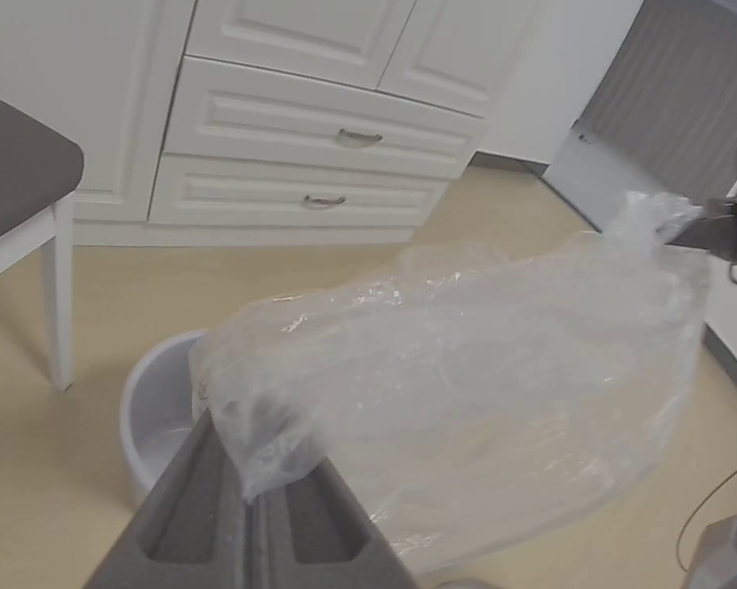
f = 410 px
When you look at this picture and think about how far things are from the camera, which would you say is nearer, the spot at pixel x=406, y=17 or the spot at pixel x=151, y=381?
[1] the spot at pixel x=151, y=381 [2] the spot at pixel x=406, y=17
1
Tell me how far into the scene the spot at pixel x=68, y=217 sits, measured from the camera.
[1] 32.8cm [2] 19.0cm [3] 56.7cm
1
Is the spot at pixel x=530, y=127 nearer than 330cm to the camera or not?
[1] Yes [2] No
1
